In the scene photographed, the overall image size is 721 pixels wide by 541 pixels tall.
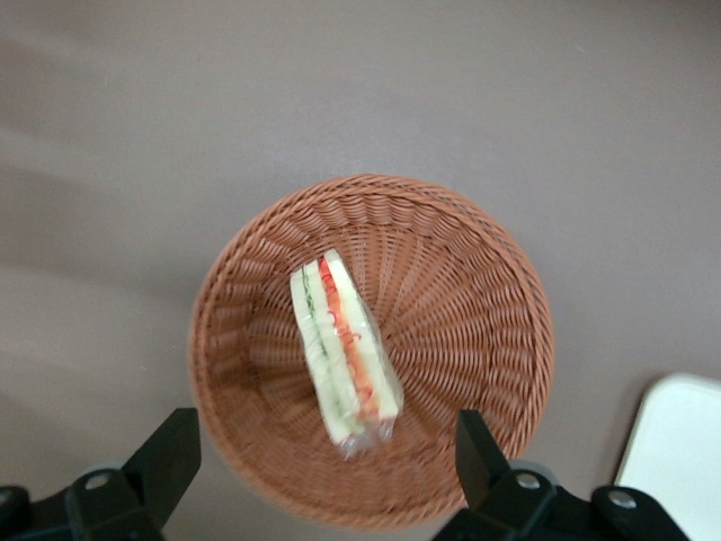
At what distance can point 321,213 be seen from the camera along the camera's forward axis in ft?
1.157

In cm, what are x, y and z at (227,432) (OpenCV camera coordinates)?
(-11.3, 12.9, 36.1)

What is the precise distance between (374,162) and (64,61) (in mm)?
279

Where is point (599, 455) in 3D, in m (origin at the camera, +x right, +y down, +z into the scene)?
(0.231, 0.175, 0.423)

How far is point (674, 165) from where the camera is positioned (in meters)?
0.398

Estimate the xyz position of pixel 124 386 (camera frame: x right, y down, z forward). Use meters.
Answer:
(-0.221, 0.101, 0.402)

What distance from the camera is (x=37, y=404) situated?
401 millimetres

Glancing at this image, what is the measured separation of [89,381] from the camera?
400 mm

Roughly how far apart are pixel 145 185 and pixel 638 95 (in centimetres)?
44.7

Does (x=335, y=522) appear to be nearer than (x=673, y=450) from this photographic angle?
Yes

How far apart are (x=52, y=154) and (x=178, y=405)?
0.248m

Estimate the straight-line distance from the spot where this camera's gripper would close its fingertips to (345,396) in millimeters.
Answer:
127

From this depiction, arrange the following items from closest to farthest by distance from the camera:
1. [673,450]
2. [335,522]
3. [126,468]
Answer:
1. [126,468]
2. [335,522]
3. [673,450]

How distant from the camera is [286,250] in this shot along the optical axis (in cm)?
37.6

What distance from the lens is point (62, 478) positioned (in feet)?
1.340

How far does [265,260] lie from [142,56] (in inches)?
8.15

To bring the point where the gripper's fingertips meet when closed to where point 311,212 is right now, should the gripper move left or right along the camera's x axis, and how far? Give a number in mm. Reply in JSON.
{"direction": "left", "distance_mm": 29}

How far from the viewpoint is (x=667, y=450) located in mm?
423

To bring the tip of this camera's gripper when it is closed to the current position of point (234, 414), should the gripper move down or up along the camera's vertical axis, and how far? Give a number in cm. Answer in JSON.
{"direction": "down", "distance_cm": 6.5}

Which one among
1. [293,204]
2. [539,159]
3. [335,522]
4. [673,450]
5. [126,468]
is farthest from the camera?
[673,450]

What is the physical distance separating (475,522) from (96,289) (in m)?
0.407

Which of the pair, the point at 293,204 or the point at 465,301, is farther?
the point at 465,301

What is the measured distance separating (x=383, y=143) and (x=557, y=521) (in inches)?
13.34

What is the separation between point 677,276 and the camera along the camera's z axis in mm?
408

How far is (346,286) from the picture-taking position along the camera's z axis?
33.7 cm

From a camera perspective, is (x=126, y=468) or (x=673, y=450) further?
(x=673, y=450)

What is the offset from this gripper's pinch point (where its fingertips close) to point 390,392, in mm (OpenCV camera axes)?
(30, 24, 124)
